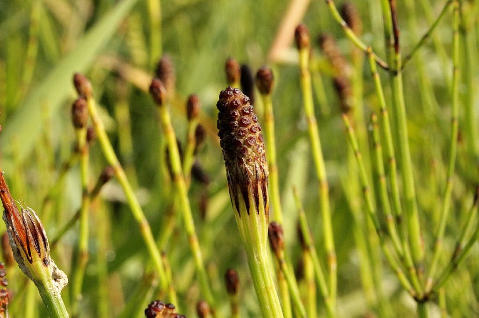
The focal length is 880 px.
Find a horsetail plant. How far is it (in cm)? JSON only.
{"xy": [317, 156], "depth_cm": 14.6}
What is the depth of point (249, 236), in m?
0.109
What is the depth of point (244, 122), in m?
0.105
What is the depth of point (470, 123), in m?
0.177
